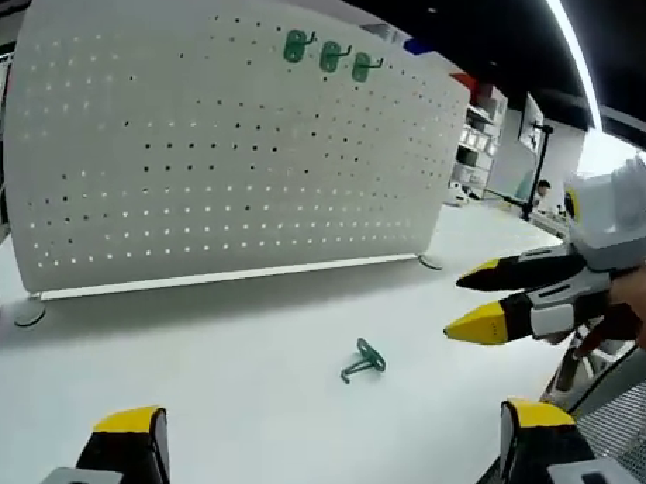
Check whether the distance from the camera to point column 462, row 331 exceeds 30 cm. Yes or no?
No
how far point column 490, row 434 from point column 389, row 145
Use a full sentence.
In the real scene, point column 490, row 434 and point column 389, row 145 are separated by 41.1 cm, point to point.
distance point column 176, row 76 and point column 328, row 21
Use a full sentence.
distance from point column 176, row 76 to point column 328, row 21 is roughly 19.9 cm
What depth would a depth sensor at the camera report for point column 176, row 76? Use a full sentence.
Along the camera's viewing axis, point column 176, row 76 is 25.8 cm out.
From the camera, how far is point column 328, row 21? Use a full sentence.
Point column 328, row 21 appears at a camera distance of 30.8 cm.
Where along the depth axis is point column 439, row 251, counting from the camera? Use a full sentence.
The z-distance from the camera to point column 439, row 251 is 67.7 cm.
Point column 147, row 51 nearer to the lens than point column 389, row 145? Yes or no?
Yes
Say the depth of point column 490, row 434. Use a full sentence.
Along the camera's viewing axis, point column 490, row 434 is 20.9 cm out.
